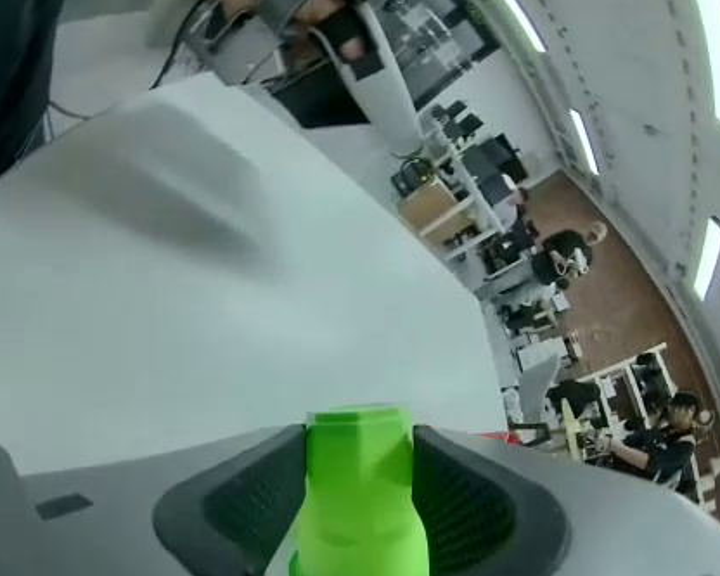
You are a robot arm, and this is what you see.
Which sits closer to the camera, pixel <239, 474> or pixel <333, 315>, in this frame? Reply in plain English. Of pixel <239, 474> and pixel <333, 315>, the lower depth value goes to pixel <239, 474>.
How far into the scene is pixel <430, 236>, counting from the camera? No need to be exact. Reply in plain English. The photo places pixel <430, 236> at a depth of 2.9 m.
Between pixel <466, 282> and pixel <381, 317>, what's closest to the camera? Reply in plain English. Of pixel <466, 282> and pixel <381, 317>, nearest the camera position is pixel <381, 317>.
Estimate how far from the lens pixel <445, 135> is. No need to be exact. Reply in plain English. The distance from the camera to pixel <445, 135> is 3.4 m.
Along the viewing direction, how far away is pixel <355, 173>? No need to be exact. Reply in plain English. The photo places pixel <355, 173> at a depth of 2.4 m.
